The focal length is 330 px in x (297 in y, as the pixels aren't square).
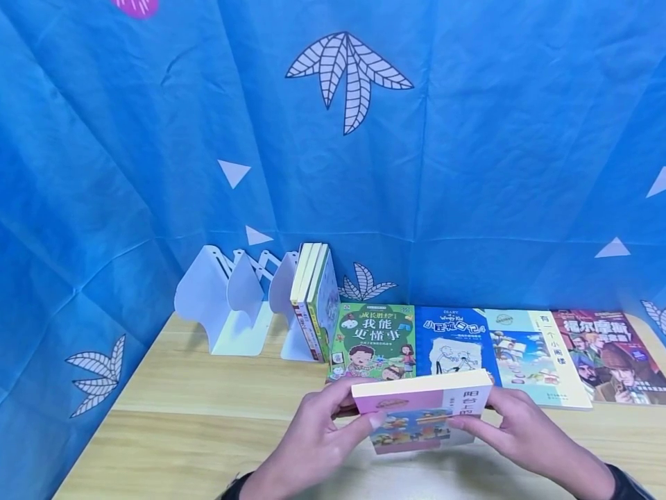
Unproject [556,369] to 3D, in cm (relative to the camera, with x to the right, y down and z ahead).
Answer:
(39.5, 23.4, 54.8)

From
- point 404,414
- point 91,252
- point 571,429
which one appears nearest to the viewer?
point 404,414

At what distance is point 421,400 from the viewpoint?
0.321 metres

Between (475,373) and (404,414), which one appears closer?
(475,373)

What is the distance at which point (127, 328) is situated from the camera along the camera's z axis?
656 millimetres

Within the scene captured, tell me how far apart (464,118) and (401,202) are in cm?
15.6

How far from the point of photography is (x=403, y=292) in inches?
26.64

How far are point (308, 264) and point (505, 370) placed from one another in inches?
15.96

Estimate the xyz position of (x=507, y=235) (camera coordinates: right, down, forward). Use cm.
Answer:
(29.3, -2.7, 52.7)

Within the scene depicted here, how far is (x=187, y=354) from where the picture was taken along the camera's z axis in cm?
68.0

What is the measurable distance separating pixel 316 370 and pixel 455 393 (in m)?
0.366

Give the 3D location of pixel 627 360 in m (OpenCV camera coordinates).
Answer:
(0.530, 0.220, 0.548)

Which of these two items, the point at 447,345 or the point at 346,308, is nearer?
the point at 447,345

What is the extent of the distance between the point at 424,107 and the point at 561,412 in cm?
55.7

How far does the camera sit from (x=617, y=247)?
0.502 meters

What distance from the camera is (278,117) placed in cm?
44.7

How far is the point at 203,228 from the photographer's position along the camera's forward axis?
2.077 ft

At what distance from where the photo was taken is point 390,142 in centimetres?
43.7

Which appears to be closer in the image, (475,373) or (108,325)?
(475,373)

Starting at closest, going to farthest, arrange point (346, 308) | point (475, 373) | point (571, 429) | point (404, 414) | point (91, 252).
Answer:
point (475, 373) → point (404, 414) → point (571, 429) → point (91, 252) → point (346, 308)

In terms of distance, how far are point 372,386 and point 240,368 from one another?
1.334ft

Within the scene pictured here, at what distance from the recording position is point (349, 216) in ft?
1.835

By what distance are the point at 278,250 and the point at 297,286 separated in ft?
0.502
